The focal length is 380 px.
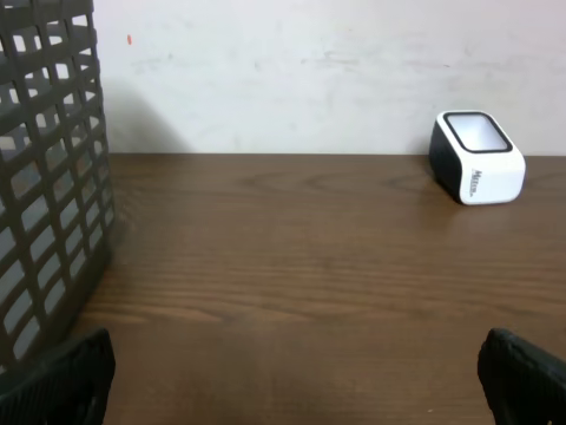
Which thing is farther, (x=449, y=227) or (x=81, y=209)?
(x=449, y=227)

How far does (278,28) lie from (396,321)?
0.42 meters

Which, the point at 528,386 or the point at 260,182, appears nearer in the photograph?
the point at 528,386

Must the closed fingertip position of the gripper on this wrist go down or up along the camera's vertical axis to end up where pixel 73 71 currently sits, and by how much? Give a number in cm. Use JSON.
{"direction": "up", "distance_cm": 13.5}

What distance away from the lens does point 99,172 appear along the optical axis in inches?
13.39

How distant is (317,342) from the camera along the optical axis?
0.996ft

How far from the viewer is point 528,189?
525 millimetres

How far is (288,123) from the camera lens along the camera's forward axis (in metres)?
0.60

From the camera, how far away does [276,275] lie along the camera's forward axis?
37.2 centimetres

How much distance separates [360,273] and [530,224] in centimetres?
23.8

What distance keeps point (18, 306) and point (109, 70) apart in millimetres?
429

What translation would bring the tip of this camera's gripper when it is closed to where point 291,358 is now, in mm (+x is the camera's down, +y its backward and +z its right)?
(77, -196, 5)

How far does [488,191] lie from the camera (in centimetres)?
47.6

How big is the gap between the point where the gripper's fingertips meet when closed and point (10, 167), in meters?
0.20

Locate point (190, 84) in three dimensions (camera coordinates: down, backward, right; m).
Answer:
(-0.189, -0.571, -0.137)

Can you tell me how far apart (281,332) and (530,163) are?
20.55 inches

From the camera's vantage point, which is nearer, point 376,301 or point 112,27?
point 376,301

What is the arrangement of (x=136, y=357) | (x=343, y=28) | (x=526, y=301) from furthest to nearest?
(x=343, y=28) → (x=526, y=301) → (x=136, y=357)

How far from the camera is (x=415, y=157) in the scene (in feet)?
2.01

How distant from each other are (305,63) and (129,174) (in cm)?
30.2

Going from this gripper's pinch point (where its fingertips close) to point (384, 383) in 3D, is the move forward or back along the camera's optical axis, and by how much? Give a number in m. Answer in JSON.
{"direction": "forward", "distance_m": 0.178}

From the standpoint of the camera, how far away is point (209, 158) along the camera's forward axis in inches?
23.72

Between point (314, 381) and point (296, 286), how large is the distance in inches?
3.95

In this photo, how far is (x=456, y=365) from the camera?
0.28 metres

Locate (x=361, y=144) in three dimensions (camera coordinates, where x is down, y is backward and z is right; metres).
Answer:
(-0.110, -0.618, 0.127)

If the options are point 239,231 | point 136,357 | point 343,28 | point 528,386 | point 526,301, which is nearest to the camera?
point 528,386

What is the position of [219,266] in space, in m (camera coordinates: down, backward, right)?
(0.053, -0.384, -0.062)
